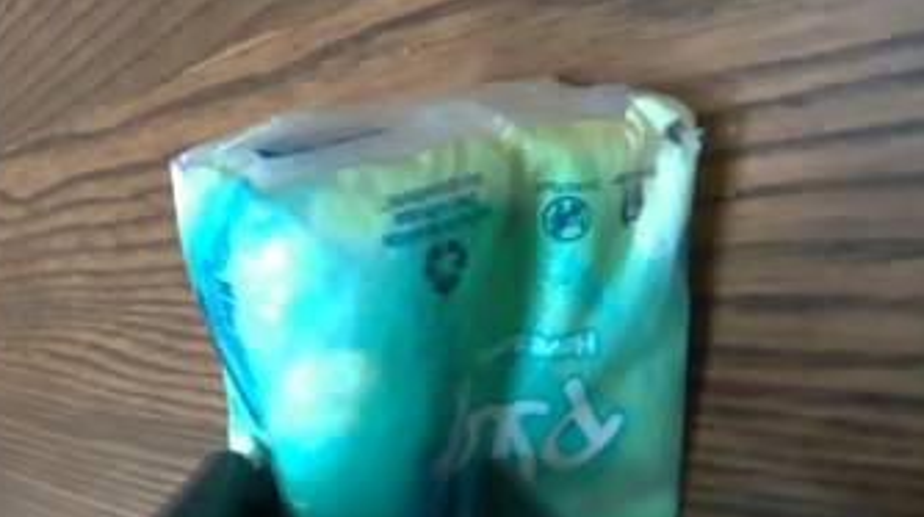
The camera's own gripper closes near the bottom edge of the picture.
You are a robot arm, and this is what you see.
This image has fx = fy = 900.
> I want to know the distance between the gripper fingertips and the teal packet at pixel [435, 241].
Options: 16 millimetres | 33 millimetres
33 millimetres
